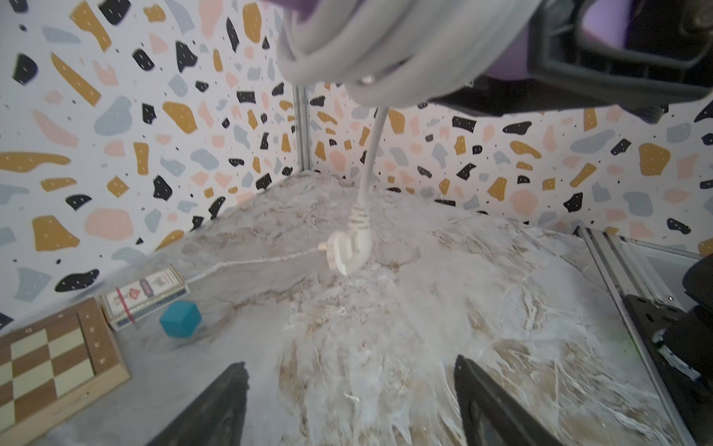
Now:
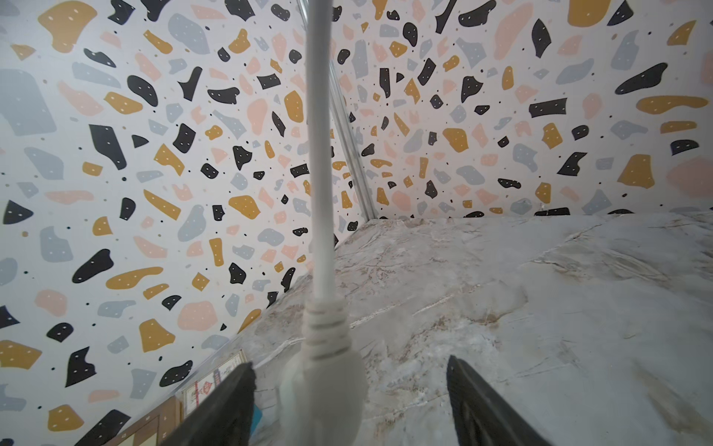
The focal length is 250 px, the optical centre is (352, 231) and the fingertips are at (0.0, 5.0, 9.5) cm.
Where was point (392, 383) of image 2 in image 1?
[321, 300]
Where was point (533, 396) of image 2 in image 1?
[412, 312]
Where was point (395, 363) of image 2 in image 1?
[324, 287]
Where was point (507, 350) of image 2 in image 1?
[402, 285]
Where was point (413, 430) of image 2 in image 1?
[335, 329]
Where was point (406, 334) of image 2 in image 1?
[334, 268]
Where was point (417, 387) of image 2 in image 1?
[340, 303]
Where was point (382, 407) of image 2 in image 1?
[313, 315]
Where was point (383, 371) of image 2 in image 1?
[314, 292]
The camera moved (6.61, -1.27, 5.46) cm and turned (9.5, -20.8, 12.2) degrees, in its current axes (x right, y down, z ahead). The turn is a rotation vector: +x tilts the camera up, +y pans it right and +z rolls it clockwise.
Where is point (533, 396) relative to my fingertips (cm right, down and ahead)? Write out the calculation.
In image 1: (412, 312)
Lens distortion: small
Without the rotation = (412, 312) rotated by (-9.5, 20.8, -12.2) degrees = (559, 353)
Parallax in y = 353 - 396 = -43 px
Pixels from centre = 353 - 231 = 122 px
Depth = (focal length · move down - pixels from centre · move ahead) / parallax = (250 · (-1.27) - 122 · 5.46) / (-43) = (-317.5 - 666.12) / (-43) = -983.62 / (-43) = 22.9 cm
Right of the camera ≈ 16.7 cm
Down from the camera ≈ 14.1 cm
Offset = (right, down, depth) - fingertips = (16.7, 14.1, 22.9) - (0.0, 5.0, 9.5) = (16.7, 9.1, 13.4) cm
If I closed now, would that point be between the fingertips? no
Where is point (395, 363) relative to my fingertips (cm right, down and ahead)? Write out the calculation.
In image 1: (324, 287)
Lens distortion: small
Without the rotation = (324, 287) rotated by (-9.5, 20.8, -12.2) degrees = (435, 331)
Parallax in x = 435 - 395 = 40 px
Pixels from centre = 435 - 352 = 83 px
Depth = (focal length · move right - pixels from centre · move ahead) / parallax = (250 · 6.61 - 83 · 5.46) / 40 = (1652.5 - 453.18) / 40 = 1199.32 / 40 = 30.0 cm
Right of the camera ≈ 5.2 cm
Down from the camera ≈ 14.7 cm
Offset = (right, down, depth) - fingertips = (5.2, 14.7, 30.0) - (0.0, 5.0, 9.5) = (5.2, 9.7, 20.5) cm
If I closed now, would that point be between the fingertips? no
